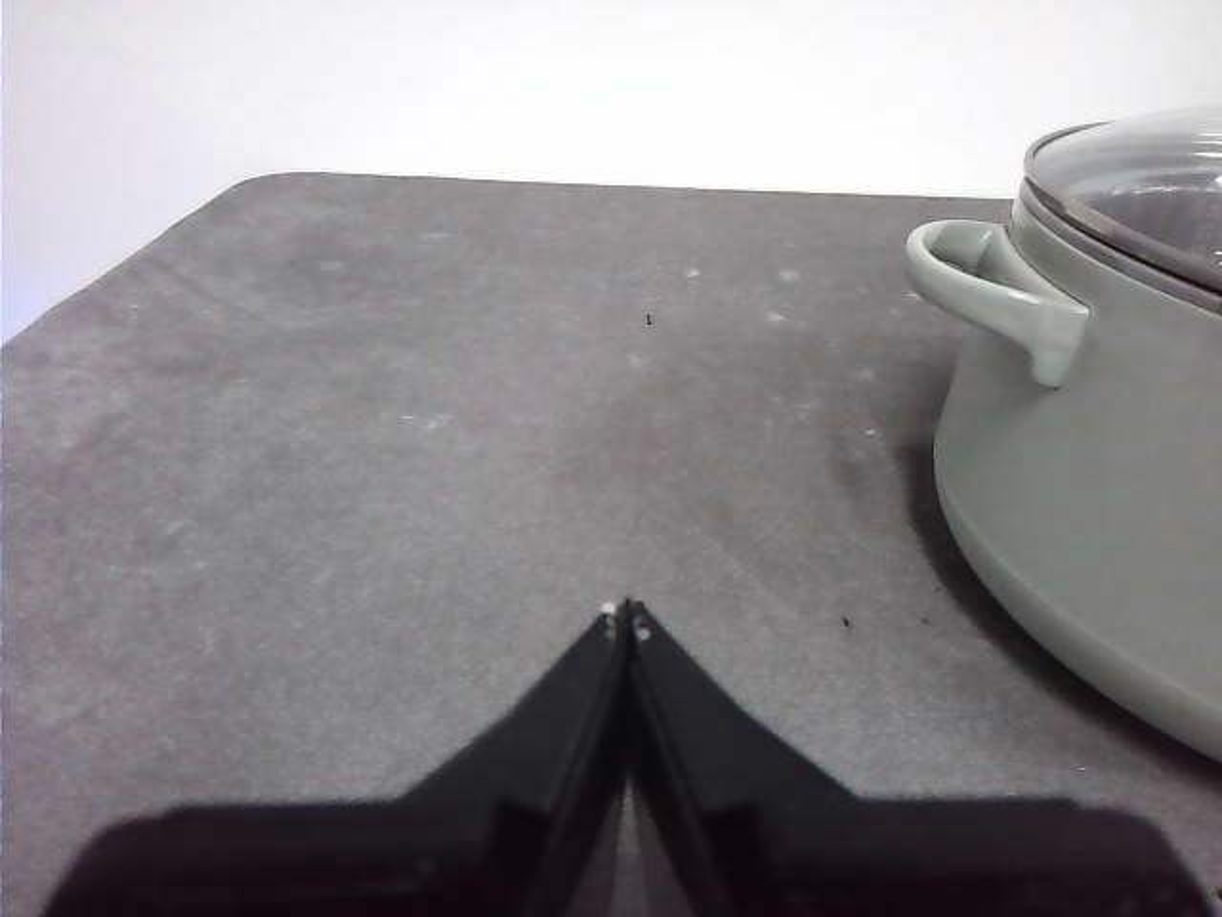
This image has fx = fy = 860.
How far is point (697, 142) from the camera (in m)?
0.726
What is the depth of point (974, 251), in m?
0.290
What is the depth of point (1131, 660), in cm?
24.4
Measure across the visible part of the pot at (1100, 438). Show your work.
Real size ≈ 18.7 cm
Opposite edges: (1063, 130), (1063, 661)
Size in pixels = 661 − 130 = 531 px
